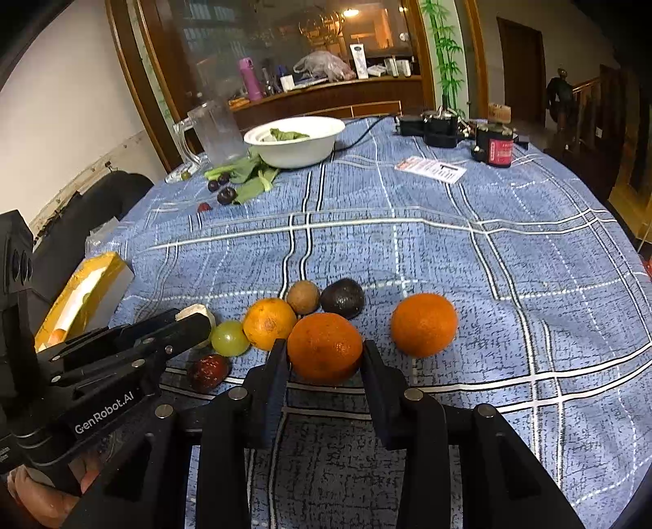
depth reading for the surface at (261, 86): 85.6 cm.
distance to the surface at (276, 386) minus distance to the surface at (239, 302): -10.0 cm.
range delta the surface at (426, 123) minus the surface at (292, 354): 19.6 cm.
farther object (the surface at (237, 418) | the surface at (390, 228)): The surface at (390, 228).
